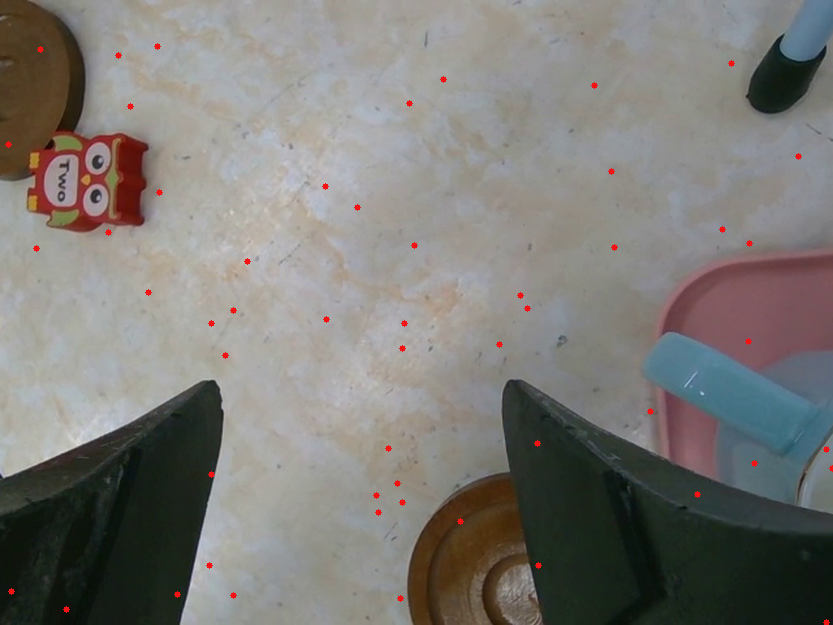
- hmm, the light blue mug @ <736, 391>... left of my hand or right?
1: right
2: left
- 1
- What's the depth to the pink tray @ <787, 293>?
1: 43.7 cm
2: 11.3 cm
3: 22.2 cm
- 3
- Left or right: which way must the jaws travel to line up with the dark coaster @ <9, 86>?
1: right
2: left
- 2
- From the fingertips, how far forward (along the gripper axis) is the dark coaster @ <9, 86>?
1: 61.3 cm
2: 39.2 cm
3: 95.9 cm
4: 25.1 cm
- 4
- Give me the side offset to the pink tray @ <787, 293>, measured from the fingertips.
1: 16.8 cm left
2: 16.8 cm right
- 2
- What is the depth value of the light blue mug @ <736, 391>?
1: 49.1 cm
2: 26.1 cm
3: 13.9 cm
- 3
